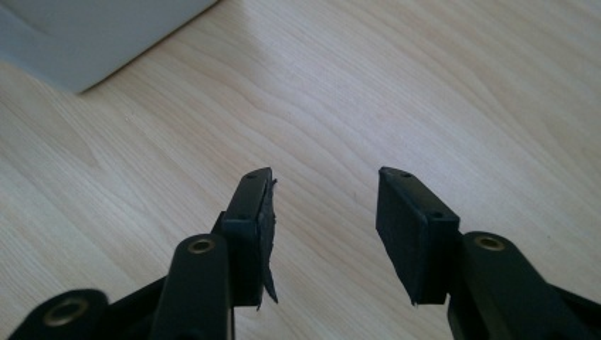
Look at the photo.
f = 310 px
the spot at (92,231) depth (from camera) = 208 mm
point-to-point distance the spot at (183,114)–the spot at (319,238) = 133 mm
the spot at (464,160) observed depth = 218 mm
